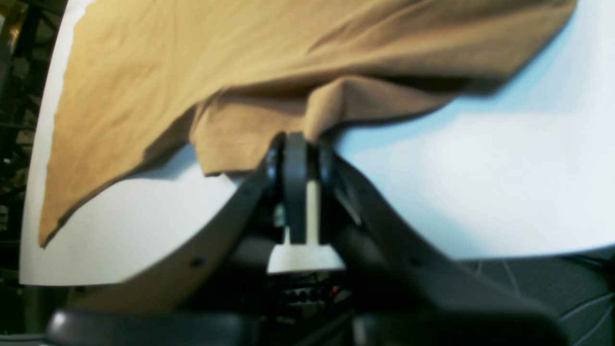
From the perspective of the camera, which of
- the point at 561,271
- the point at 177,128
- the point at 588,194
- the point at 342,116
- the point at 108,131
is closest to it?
the point at 588,194

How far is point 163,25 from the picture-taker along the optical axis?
252mm

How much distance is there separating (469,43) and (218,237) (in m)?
0.11

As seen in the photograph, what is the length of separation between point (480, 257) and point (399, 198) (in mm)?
36

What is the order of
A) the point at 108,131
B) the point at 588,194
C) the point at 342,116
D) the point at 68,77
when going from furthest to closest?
the point at 68,77 → the point at 108,131 → the point at 342,116 → the point at 588,194

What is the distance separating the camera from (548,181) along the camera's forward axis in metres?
0.09

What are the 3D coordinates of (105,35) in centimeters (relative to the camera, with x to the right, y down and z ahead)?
(-27.1, -18.5, 35.0)

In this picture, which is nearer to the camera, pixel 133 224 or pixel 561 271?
pixel 133 224

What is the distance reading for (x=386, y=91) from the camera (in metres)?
0.12

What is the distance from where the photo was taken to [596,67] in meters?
0.09

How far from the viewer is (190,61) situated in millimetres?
210

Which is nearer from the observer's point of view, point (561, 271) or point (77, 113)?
point (77, 113)

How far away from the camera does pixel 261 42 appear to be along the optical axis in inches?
6.43

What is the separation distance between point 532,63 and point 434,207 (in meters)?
0.06

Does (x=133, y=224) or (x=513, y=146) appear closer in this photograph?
(x=513, y=146)

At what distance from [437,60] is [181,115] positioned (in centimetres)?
15.6

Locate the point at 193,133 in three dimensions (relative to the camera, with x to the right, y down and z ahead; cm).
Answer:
(-7.5, -2.6, 17.2)

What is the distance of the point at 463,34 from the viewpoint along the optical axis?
0.321ft

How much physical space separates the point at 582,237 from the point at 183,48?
0.27m

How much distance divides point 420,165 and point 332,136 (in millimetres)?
45

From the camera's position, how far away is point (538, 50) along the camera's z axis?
0.305 ft

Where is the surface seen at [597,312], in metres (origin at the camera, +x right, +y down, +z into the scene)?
(0.651, 0.313, 0.576)

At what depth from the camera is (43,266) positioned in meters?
0.36
